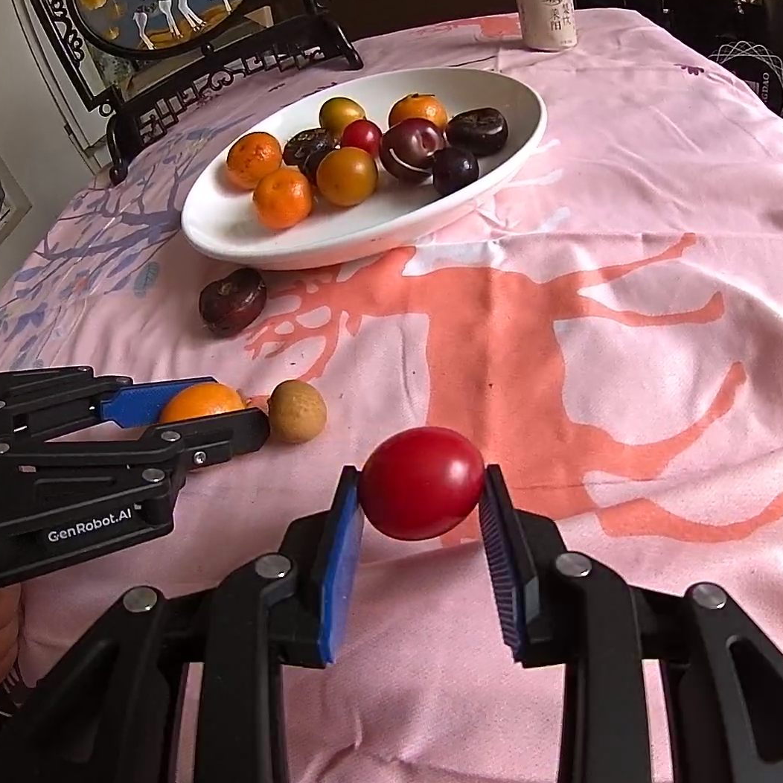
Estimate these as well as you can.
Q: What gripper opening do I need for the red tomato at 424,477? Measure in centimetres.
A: 3.2 centimetres
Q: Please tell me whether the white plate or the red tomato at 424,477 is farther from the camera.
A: the white plate
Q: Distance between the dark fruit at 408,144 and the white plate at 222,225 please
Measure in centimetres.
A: 13.8 centimetres
